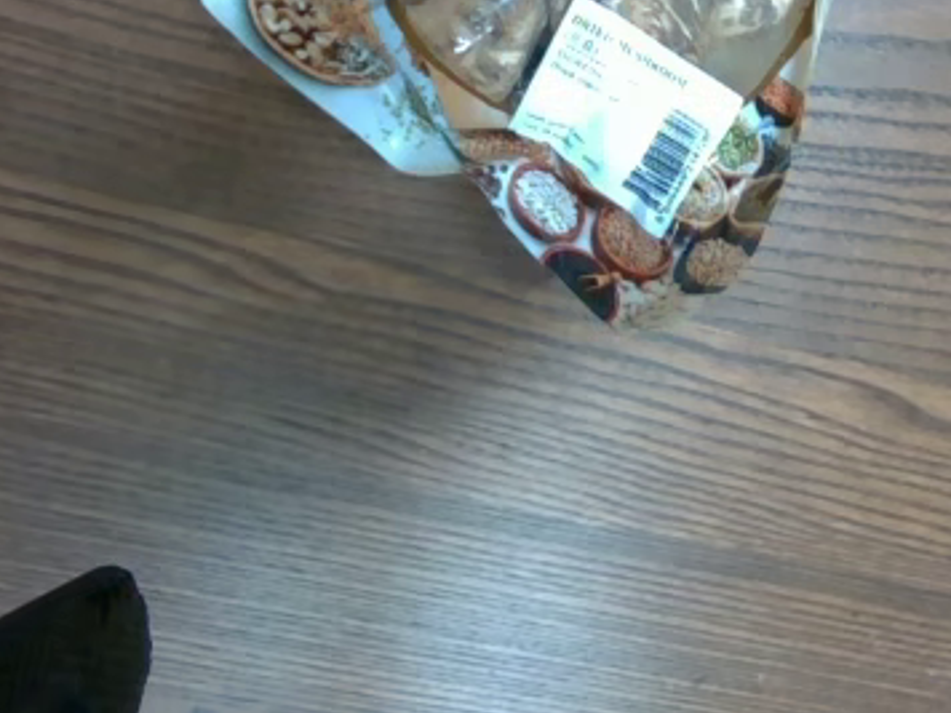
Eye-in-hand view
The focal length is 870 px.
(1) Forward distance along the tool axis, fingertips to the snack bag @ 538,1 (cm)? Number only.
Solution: 13.8
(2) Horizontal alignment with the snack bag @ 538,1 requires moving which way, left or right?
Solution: left
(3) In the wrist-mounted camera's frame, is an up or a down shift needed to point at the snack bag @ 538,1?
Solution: up
